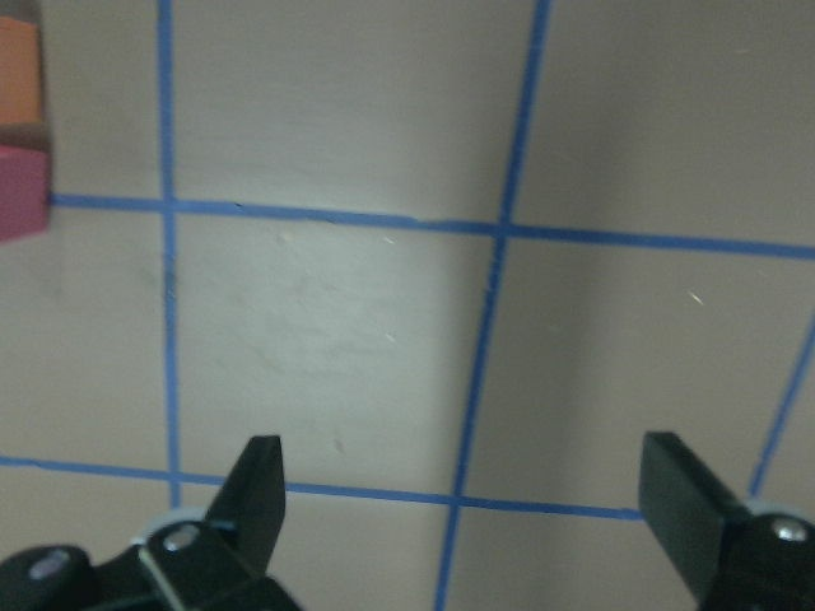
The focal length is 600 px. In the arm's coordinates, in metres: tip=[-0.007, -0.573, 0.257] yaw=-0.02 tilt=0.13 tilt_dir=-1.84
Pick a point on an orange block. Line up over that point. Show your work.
Orange block: pixel (21, 102)
Spot straight below the gripper: (454, 238)
Error right in the picture ≈ -0.276 m
Error up in the picture ≈ 0.093 m
Picture right, in the arm's axes = (cos(yaw), sin(yaw)) = (cos(-0.02), sin(-0.02)) = (1.000, -0.020)
Picture up, in the arm's axes = (-sin(yaw), cos(yaw)) = (0.020, 1.000)
Move = error right × picture right + error up × picture up = -0.276 × (1.000, -0.020) + 0.093 × (0.020, 1.000) = (-0.274, 0.099) m
New position = tip + move = (-0.007, -0.573) + (-0.274, 0.099) = (-0.281, -0.474) m
Distance to move = √((-0.274)² + 0.099²) = 0.291 m
Already lined up (within 0.02 m)? 0.291 ≥ 0.02, so no
